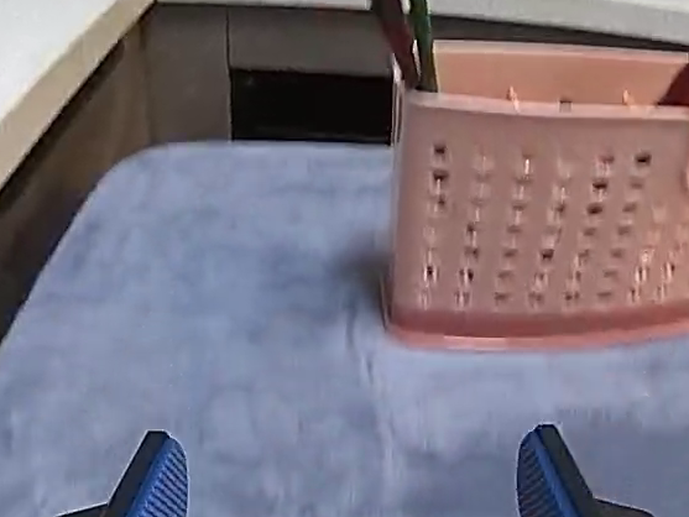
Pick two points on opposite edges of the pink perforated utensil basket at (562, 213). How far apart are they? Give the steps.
Physical size ≈ 15.8 cm
Edges: (562, 347), (578, 49)
Size in pixels = sqrt((578 - 562)^2 + (347 - 49)^2) = 298 px
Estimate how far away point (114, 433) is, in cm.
34.2
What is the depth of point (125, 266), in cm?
44.6
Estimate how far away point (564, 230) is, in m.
0.354
